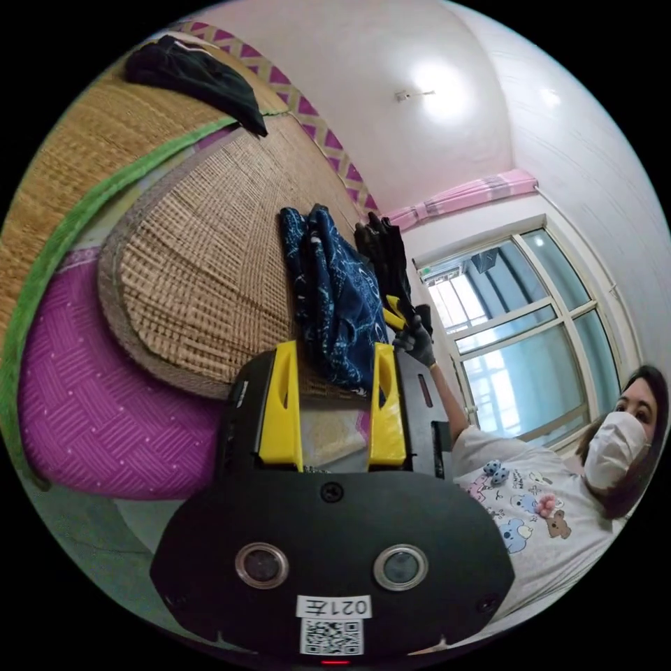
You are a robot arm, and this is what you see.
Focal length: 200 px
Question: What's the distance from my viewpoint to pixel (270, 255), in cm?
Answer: 23.9 cm

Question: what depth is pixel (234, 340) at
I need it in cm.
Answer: 15.2 cm

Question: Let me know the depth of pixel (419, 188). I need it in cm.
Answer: 169.3 cm

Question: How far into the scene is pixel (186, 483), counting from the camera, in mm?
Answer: 86 mm

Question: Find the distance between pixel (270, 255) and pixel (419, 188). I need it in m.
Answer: 2.372 m

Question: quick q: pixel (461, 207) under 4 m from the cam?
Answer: Yes

